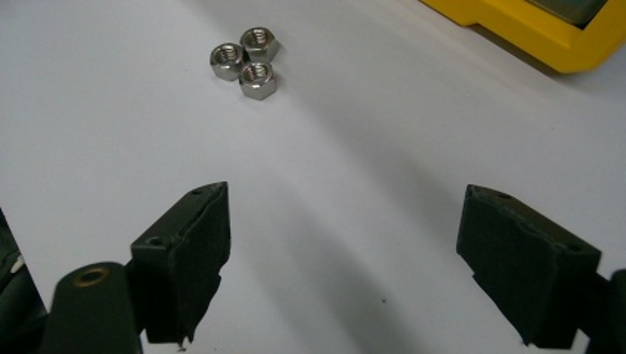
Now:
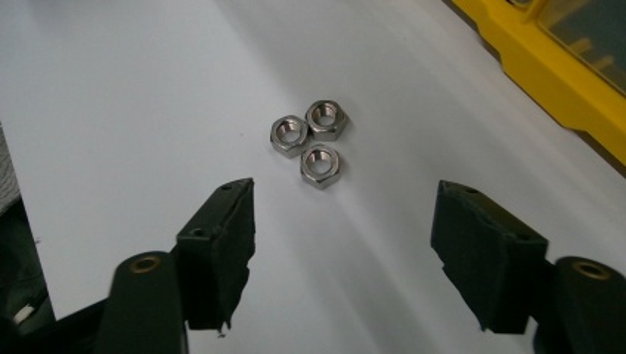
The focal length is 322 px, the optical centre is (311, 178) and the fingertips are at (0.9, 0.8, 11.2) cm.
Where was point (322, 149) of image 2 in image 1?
[257, 64]
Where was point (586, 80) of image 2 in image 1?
out of view
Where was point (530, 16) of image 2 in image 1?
out of view
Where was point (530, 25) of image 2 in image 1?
out of view
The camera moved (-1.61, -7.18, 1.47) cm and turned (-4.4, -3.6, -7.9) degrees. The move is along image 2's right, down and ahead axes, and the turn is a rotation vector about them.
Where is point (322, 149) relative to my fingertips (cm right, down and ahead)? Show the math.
Match in image 1: (257, 64)
Lens distortion: small
Without the rotation = (257, 64) rotated by (4.4, 3.6, 7.9) degrees = (294, 31)
Disparity in y = 31 − 149 = -118 px
Pixels from centre = 31 − 178 = -147 px
Depth = (focal length × move down − pixels from centre × move ahead) ÷ disparity = (322 × (-7.18) − (-147) × 1.47) ÷ (-118) = (-2311.96 − (-216.09)) ÷ (-118) = -2095.87 ÷ (-118) = 17.8 cm
Right of the camera = (x − centre x) × depth ÷ focal length = (322 − 311) × 17.8 ÷ 322 = 0.6 cm
Down from the camera = (y − centre y) × depth ÷ focal length = (149 − 178) × 17.8 ÷ 322 = -1.6 cm
Offset = (right, down, depth) − fingertips = (0.6, -1.6, 17.8) − (0.9, 0.8, 11.2) = (-0.3, -2.4, 6.6) cm
Between the fingers? no
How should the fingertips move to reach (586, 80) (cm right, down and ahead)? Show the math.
Match in image 1: out of view, so can't triangulate
Depth ≈ 16.8 cm
Right of the camera ≈ 14.5 cm
Down from the camera ≈ -5.2 cm
Offset = (right, down, depth) − fingertips = (14.5, -5.2, 16.8) − (0.9, 0.8, 11.2) = (13.6, -6.0, 5.6) cm
Between the fingers? no
